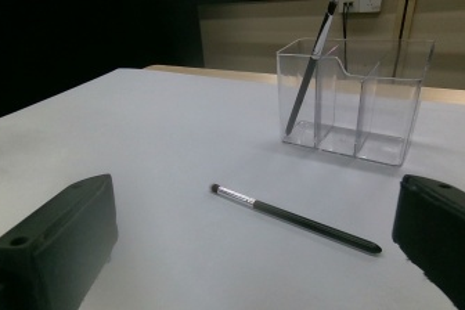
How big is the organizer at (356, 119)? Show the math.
Physical size ≈ 12.5 cm
Edge pixels: (279, 101), (418, 103)
Size in the image = √((418 − 279)² + (103 − 101)²) = 139 px
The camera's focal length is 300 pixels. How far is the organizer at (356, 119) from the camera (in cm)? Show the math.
Depth = focal length × physical size ÷ size in the image = 300 × 12.5 ÷ 139 = 27.0 cm
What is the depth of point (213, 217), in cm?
25.9
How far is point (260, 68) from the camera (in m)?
1.73
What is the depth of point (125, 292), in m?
0.21
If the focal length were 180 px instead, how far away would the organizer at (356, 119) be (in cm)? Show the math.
Depth = focal length × physical size ÷ size in the image = 180 × 12.5 ÷ 139 = 16.2 cm
